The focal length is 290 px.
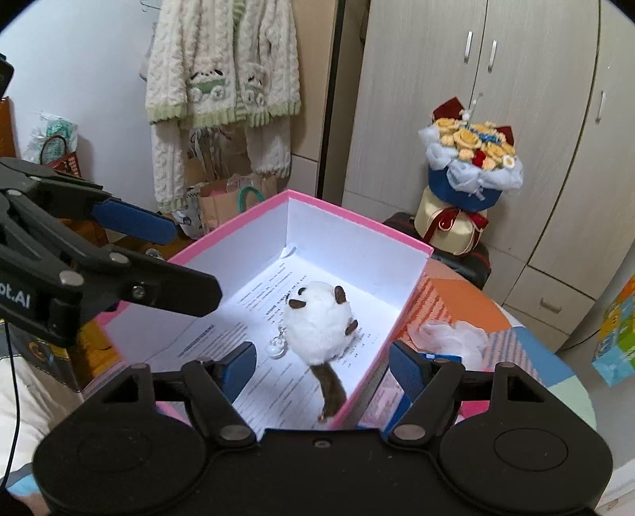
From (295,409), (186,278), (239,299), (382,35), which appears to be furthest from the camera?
(382,35)

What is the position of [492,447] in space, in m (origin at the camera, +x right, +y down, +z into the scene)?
(0.035, 0.034, 0.045)

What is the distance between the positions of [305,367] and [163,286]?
238 mm

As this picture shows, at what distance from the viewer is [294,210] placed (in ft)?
1.314

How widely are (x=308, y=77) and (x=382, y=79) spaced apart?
349mm

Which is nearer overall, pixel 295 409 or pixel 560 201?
pixel 295 409

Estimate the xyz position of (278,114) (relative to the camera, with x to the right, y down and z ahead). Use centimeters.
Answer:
(-15.4, -60.4, 95.1)

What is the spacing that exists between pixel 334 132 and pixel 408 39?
1.705ft

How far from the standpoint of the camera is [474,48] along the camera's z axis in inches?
21.87

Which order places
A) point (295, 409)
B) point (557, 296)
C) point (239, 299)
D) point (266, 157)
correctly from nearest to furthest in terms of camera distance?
point (295, 409), point (239, 299), point (557, 296), point (266, 157)

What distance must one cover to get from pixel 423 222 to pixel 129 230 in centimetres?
74.2

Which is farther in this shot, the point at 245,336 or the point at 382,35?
the point at 382,35

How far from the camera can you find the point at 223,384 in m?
0.099

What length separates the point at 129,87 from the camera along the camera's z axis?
947 millimetres

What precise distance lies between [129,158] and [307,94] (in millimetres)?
930

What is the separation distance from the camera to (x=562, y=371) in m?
0.343

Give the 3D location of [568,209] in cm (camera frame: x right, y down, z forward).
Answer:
(76.7, -22.2, 66.0)

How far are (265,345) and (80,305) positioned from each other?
275 mm

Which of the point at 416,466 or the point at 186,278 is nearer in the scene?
the point at 416,466

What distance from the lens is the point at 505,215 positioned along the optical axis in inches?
31.39

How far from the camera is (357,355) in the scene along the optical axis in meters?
0.334

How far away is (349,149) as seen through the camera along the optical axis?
1.130 m

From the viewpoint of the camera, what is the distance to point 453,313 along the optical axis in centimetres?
41.3
